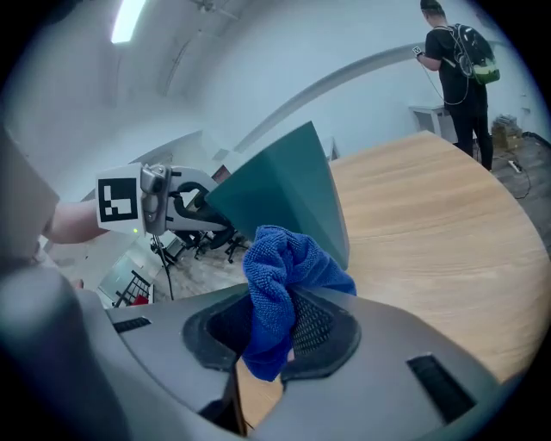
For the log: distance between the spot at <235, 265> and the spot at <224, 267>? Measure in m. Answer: 0.32 metres
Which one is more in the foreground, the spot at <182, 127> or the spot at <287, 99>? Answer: The spot at <287, 99>
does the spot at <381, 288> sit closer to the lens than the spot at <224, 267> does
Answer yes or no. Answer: Yes
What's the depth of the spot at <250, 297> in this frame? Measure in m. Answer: 0.08 metres
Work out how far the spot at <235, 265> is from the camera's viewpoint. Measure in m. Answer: 2.13 metres
